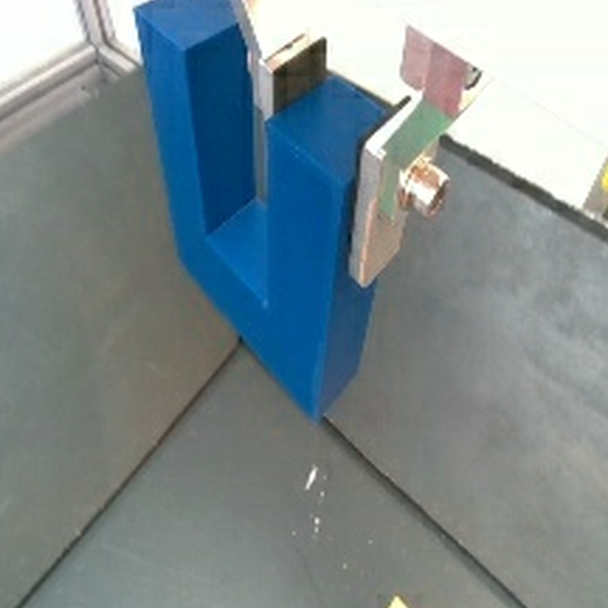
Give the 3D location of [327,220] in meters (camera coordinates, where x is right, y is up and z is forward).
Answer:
(0.007, 0.019, 0.134)

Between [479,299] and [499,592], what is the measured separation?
16.7 cm

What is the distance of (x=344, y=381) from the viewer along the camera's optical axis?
201mm

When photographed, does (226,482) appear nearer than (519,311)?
No

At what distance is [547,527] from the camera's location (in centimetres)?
31.3

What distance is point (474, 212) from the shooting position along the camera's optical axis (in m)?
0.337

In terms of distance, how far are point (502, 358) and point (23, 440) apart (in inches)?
14.01

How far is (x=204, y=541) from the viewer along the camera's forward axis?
34.4 centimetres

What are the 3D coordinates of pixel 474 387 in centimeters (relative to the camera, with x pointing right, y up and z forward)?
(13.0, -4.8, 33.7)

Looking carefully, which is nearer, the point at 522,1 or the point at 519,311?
the point at 522,1

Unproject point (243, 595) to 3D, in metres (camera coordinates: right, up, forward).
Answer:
(-0.045, -0.163, 0.327)

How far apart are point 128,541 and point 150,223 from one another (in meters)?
0.195

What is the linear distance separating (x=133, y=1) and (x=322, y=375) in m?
0.699

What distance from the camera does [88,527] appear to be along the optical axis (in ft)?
1.141

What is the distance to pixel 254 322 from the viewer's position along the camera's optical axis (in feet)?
0.665

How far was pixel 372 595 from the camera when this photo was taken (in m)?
0.329

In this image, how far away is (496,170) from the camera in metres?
0.334

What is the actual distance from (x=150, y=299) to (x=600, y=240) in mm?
347

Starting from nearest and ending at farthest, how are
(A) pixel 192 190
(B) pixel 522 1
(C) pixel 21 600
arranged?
(B) pixel 522 1 < (A) pixel 192 190 < (C) pixel 21 600

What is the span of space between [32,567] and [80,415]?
0.285 ft

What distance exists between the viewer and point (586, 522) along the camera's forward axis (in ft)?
0.995

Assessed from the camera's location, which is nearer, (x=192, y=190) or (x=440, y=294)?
(x=192, y=190)

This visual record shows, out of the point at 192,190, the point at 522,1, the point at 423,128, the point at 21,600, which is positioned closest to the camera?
the point at 522,1
